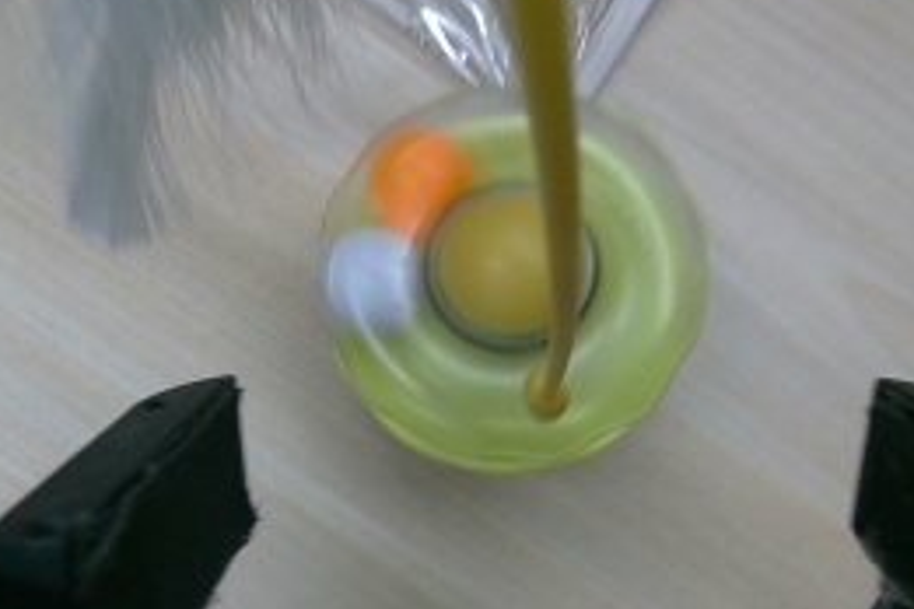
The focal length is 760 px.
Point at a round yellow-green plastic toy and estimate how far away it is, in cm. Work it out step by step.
Location: (439, 358)
Opposite edges: (323, 281), (705, 281)
Size in pixels = 705 - 323 = 382 px
Real size ≈ 8.3 cm
Depth = focal length · real size / size in pixels = 760 · 8.3 / 382 = 16.5 cm
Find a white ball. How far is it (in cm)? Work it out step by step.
Location: (369, 271)
Opposite edges: (371, 229), (371, 330)
Size in pixels = 330 - 229 = 101 px
Real size ≈ 2.2 cm
Depth = focal length · real size / size in pixels = 760 · 2.2 / 101 = 16.6 cm
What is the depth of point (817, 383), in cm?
22.6
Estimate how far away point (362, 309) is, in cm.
16.3
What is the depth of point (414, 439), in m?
0.165
